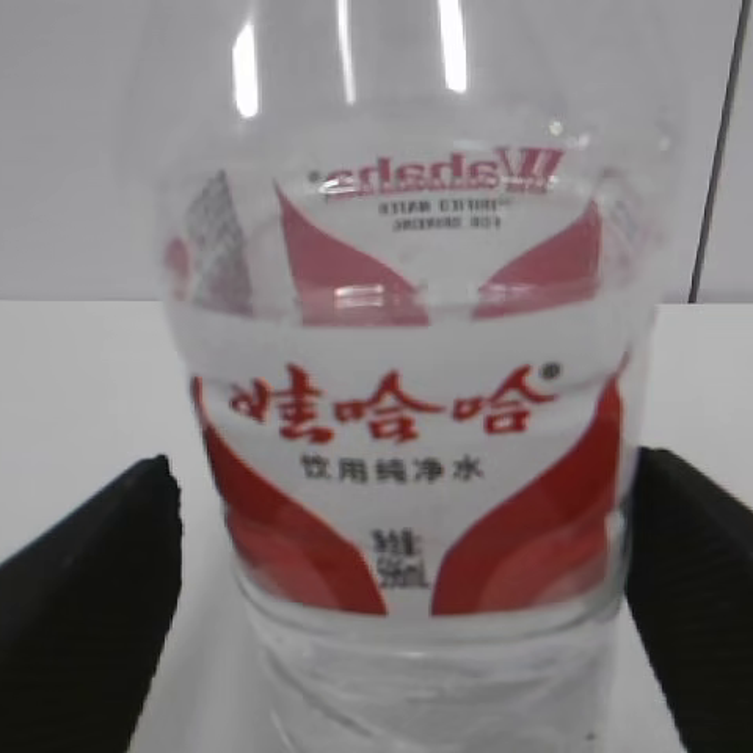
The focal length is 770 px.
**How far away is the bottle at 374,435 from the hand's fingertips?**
4.2 cm

